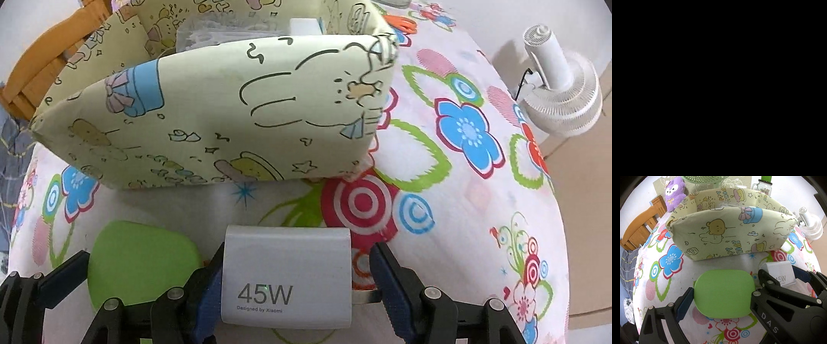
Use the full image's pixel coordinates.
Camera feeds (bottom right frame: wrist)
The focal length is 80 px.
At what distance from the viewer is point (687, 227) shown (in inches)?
2.76

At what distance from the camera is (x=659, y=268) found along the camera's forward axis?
152mm

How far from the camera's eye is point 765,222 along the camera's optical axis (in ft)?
0.25

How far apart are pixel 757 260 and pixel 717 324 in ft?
0.46

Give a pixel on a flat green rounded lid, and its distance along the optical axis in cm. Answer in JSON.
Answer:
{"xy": [725, 292], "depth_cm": 10.2}

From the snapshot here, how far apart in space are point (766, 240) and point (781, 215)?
5.1 cm

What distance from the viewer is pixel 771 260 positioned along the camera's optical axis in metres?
0.15

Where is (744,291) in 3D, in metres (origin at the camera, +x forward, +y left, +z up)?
(0.103, -0.028, -0.034)

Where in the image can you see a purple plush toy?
(674,193)

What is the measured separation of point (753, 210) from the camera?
6.4 centimetres

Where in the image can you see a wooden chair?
[639, 227]

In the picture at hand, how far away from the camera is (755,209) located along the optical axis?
0.208 feet

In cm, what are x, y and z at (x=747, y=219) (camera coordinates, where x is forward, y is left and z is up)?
(7.2, -2.5, 5.1)

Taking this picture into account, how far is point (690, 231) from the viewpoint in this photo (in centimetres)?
7.6

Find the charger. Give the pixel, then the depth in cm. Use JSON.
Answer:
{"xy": [781, 274], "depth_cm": 9.6}

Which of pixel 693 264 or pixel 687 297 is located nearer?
pixel 687 297

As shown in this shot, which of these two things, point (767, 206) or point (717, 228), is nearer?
point (717, 228)

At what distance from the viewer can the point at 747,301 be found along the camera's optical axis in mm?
98

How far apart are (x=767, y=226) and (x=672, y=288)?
0.632 ft

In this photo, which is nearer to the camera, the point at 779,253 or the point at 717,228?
the point at 717,228

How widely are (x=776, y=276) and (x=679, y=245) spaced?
144 mm
